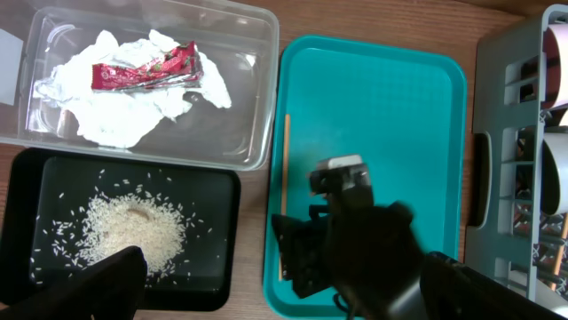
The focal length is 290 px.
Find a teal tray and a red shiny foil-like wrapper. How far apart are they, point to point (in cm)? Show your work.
Teal tray: pixel (371, 97), depth ≈ 45.2 cm
Red shiny foil-like wrapper: pixel (172, 70), depth ≈ 36.2 cm
Gap in the image plane ≈ 27.8 cm
Depth gap = 45.2 - 36.2 = 9.0 cm
Total distance = √(gap in the image plane² + depth gap²) = √(27.8² + 9.0²) = 29.2 cm
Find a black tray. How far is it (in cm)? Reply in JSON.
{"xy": [51, 173], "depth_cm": 37.7}
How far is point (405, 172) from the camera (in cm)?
45.7
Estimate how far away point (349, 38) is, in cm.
45.1
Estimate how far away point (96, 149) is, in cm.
35.3
